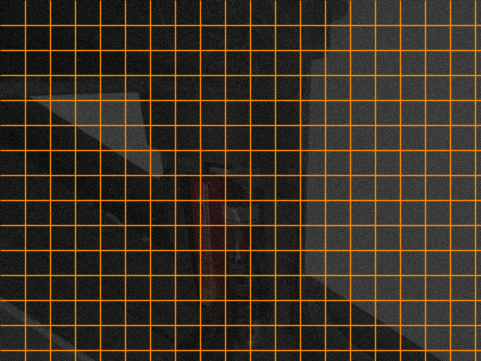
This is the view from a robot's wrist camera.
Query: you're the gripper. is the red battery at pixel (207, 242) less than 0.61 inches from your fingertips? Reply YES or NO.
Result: NO
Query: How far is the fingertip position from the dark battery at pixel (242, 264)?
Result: around 0.7 inches
